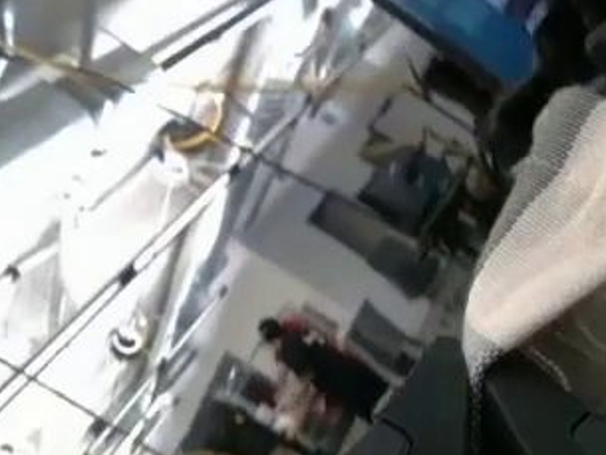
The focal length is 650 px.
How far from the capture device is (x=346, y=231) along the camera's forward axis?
4.319 m

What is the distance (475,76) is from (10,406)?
9.993ft

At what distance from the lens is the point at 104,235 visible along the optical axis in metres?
3.965

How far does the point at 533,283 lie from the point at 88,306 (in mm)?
3718

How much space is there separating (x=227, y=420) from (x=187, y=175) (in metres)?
1.995

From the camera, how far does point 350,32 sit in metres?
4.688

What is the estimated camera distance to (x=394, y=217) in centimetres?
427.2

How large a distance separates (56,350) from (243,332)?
1.182 m

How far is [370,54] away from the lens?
464.6 centimetres

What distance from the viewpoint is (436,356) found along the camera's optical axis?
0.090 metres

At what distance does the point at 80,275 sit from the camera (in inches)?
150.54

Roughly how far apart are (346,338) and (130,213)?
1504 millimetres

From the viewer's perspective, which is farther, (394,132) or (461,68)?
(394,132)

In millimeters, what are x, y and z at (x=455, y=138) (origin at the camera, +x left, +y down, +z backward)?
(-1058, -617, -4354)

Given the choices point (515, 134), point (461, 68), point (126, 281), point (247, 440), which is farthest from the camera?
point (126, 281)

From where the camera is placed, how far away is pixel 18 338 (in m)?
3.549

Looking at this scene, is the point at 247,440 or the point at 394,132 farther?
the point at 394,132

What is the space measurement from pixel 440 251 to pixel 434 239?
0.089 metres

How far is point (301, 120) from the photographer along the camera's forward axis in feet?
15.074

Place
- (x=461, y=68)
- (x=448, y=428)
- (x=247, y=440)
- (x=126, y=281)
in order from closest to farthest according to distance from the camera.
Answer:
(x=448, y=428)
(x=461, y=68)
(x=247, y=440)
(x=126, y=281)

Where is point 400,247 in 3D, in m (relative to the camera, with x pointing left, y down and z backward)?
(-0.652, 0.132, -4.224)

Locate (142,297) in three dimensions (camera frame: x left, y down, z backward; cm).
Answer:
(100.9, 45.1, -434.0)

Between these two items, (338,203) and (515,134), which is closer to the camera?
(515,134)
